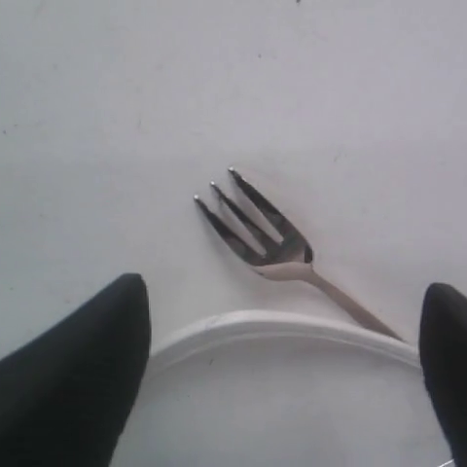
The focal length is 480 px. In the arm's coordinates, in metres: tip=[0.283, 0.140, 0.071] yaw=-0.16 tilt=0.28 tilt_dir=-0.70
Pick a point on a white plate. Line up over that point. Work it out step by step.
White plate: pixel (250, 388)
Spot straight below the gripper: (249, 211)
Gap right in the image: about -0.002 m
Gap up in the image: about -0.088 m
Image right, in the arm's axes = (cos(yaw), sin(yaw)) = (cos(-0.16), sin(-0.16)) = (0.987, -0.159)
Image up, in the arm's axes = (-sin(yaw), cos(yaw)) = (0.159, 0.987)
Move = gap right * image right + gap up * image up = -0.002 * (0.987, -0.159) + (-0.088) * (0.159, 0.987) = (-0.016, -0.087) m
Target = tip + move = (0.283, 0.140) + (-0.016, -0.087) = (0.267, 0.053) m
Distance to move = sqrt((-0.016)^2 + (-0.087)^2) = 0.088 m
Lined up already (within 0.02 m)? 0.088 >= 0.02, so no
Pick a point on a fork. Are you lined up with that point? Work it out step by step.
Fork: pixel (287, 260)
Spot straight below the gripper: (249, 211)
Gap right in the image: about 0.014 m
Gap up in the image: about -0.022 m
Image right, in the arm's axes = (cos(yaw), sin(yaw)) = (cos(-0.16), sin(-0.16)) = (0.987, -0.159)
Image up, in the arm's axes = (-sin(yaw), cos(yaw)) = (0.159, 0.987)
Move = gap right * image right + gap up * image up = 0.014 * (0.987, -0.159) + (-0.022) * (0.159, 0.987) = (0.010, -0.024) m
Target = tip + move = (0.283, 0.140) + (0.010, -0.024) = (0.293, 0.116) m
Distance to move = sqrt(0.010^2 + (-0.024)^2) = 0.026 m
Lined up (within 0.02 m)? 0.026 >= 0.02, so no
